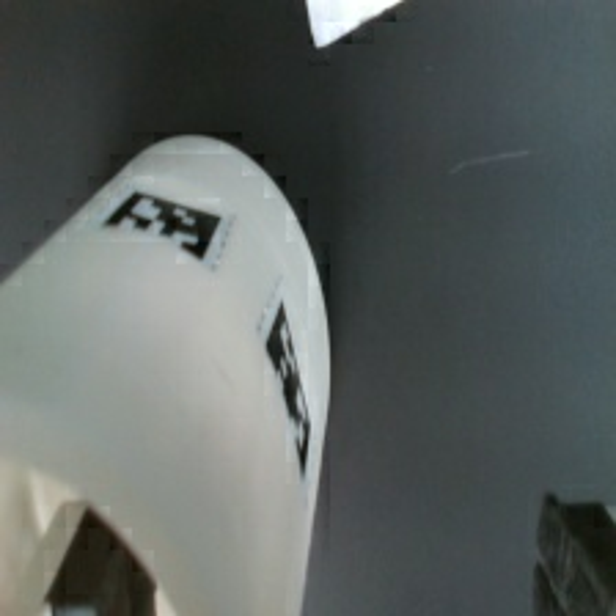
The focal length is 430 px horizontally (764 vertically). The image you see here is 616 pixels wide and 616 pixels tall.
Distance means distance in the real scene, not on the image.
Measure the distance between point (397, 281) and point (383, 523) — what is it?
5.1 centimetres

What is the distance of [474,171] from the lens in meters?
0.145

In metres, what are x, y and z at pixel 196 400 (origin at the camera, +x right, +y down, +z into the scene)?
(-0.020, 0.010, 0.076)

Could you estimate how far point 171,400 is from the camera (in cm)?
7.3

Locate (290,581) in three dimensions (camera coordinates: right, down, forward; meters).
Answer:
(-0.004, 0.031, 0.087)

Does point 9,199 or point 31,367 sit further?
point 9,199

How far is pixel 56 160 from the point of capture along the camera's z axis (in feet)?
0.470

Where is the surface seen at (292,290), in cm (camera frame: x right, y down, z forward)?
(-0.5, -0.2, 11.9)

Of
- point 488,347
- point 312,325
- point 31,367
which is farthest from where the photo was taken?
point 488,347

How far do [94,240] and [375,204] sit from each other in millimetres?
87

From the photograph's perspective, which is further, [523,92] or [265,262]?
[523,92]

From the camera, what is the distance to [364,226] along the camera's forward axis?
14.7 cm

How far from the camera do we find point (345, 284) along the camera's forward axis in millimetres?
149

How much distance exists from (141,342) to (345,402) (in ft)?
0.293

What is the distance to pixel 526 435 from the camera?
156 mm

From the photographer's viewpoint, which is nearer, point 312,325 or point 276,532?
point 276,532

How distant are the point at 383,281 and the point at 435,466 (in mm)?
43

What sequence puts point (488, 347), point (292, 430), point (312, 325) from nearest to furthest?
point (292, 430)
point (312, 325)
point (488, 347)

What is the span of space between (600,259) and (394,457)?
8.0cm

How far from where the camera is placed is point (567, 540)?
76 mm

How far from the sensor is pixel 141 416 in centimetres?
6.9

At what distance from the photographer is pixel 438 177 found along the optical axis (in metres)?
0.145
